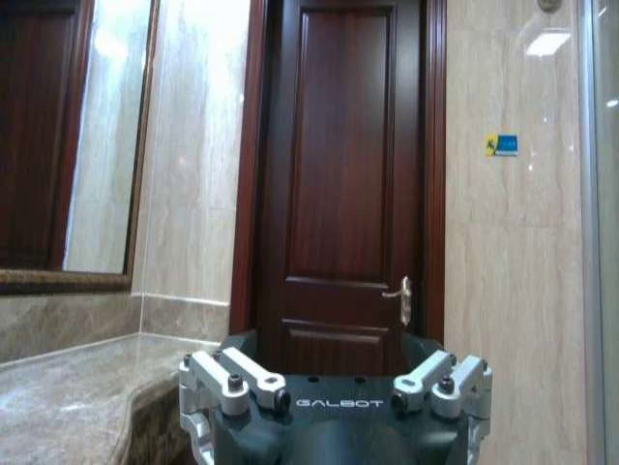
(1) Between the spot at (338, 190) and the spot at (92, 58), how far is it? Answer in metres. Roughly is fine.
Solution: The distance from the spot at (92, 58) to the spot at (338, 190) is 1.25 metres.
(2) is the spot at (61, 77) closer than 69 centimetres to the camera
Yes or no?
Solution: No
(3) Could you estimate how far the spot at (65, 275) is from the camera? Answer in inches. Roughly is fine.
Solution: Looking through the camera, the spot at (65, 275) is about 37 inches away.
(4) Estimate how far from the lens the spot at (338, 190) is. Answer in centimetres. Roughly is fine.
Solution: In this image, the depth of the spot at (338, 190) is roughly 143 centimetres.
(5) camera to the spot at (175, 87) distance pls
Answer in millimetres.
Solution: The spot at (175, 87) has a depth from the camera of 1439 millimetres.
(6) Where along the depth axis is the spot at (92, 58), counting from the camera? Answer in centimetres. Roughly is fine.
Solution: The spot at (92, 58) is at a depth of 147 centimetres.
